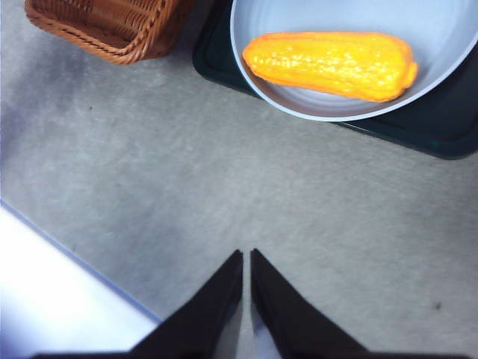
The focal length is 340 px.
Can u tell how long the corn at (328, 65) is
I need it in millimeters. 137 mm.
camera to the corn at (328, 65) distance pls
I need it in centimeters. 25.1 cm.
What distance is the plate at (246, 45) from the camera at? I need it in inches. 11.9 in.
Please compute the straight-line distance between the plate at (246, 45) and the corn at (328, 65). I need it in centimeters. 8.7 cm.
